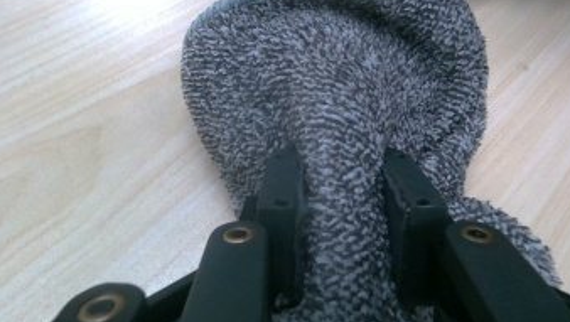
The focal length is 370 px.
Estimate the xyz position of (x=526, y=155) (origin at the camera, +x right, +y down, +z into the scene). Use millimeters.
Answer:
(105, -2, 153)

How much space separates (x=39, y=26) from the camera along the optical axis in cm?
17.0

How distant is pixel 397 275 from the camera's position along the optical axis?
0.252ft

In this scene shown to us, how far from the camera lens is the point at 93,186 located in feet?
0.452

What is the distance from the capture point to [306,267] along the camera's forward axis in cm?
7.7

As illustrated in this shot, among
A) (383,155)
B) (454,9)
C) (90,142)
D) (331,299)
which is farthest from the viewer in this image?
(90,142)

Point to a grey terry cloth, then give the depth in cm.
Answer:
(349, 85), 9.7 cm

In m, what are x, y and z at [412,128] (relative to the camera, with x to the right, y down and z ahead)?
(0.041, -0.010, 0.116)

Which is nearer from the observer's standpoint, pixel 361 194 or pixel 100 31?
pixel 361 194

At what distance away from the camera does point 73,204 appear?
13.4 cm

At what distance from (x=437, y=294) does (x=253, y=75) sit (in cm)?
7.6

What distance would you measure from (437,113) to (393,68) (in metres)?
0.023

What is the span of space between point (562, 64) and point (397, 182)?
6.29 inches

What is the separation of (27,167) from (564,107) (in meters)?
0.231

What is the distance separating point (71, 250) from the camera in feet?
0.418

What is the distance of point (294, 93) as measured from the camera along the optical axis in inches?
3.87

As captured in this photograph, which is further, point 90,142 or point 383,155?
point 90,142

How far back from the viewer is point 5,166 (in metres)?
0.139
